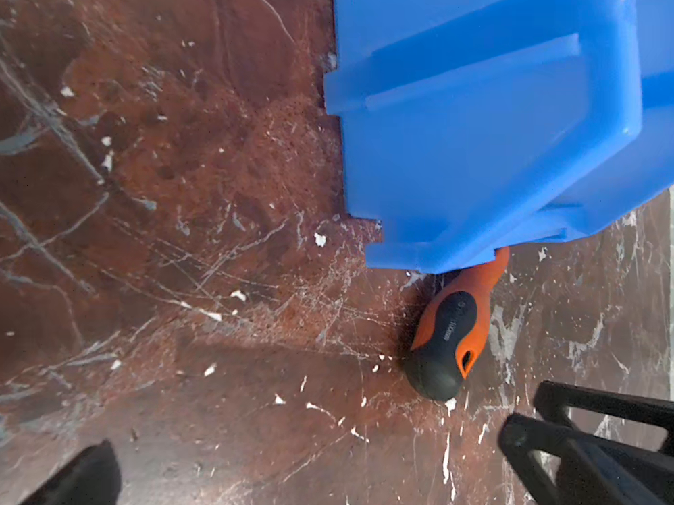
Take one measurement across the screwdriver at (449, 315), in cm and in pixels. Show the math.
Real size ≈ 3.0 cm
Opposite edges: (426, 308), (488, 329)
Apparent size = √((488 - 426)² + (329 - 308)²) = 65 px
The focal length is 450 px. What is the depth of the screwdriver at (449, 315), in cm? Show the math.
Distance from the camera = focal length × real size / apparent size = 450 × 3.0 / 65 = 20.8 cm
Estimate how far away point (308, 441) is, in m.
0.181
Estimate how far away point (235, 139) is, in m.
0.162
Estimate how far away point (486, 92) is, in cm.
13.4
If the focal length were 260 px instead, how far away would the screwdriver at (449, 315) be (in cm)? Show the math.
Distance from the camera = focal length × real size / apparent size = 260 × 3.0 / 65 = 12.0 cm
